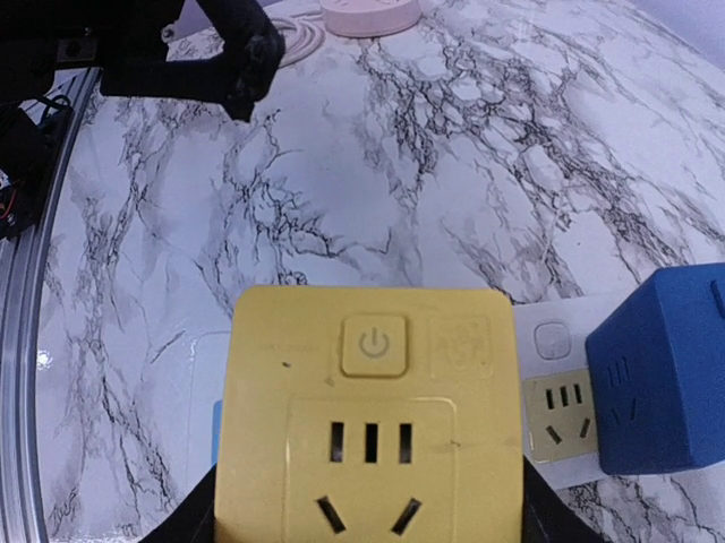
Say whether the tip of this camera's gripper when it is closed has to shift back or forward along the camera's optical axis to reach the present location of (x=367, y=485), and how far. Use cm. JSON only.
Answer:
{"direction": "back", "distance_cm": 3.1}

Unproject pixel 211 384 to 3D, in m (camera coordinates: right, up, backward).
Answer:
(-0.074, -0.060, -0.188)

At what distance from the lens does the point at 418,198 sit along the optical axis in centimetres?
22.5

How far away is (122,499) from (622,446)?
9.17 inches

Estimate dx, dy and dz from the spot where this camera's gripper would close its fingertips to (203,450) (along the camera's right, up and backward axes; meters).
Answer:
(-0.076, -0.039, -0.077)

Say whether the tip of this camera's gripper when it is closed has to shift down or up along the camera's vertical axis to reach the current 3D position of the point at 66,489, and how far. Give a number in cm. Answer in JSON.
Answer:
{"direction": "down", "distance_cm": 8.1}

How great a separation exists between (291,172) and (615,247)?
207 millimetres

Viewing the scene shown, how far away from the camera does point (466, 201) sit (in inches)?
8.60

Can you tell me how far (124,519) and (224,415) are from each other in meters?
0.168

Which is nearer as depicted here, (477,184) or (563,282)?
(563,282)

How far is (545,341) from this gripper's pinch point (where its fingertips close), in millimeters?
95

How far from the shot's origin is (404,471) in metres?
0.064

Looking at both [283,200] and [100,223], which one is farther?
[100,223]

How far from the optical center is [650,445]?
8.4 centimetres

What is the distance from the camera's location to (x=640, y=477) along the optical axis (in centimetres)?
13.1

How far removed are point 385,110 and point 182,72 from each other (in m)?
0.208

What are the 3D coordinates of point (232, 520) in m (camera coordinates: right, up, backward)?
(-0.023, -0.047, -0.060)

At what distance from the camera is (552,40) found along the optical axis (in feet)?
0.975

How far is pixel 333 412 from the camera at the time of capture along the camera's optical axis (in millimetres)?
69

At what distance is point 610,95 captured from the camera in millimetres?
251

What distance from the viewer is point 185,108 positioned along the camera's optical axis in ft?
1.038

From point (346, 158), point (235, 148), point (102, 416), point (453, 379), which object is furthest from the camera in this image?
point (235, 148)

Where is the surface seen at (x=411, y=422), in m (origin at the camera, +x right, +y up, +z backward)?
(0.011, -0.028, -0.068)

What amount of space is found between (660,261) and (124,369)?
0.321m

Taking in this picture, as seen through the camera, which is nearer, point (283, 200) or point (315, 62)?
point (283, 200)

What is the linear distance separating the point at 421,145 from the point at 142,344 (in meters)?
0.215

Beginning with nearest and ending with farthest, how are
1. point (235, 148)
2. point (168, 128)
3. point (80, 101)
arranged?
point (235, 148) → point (168, 128) → point (80, 101)
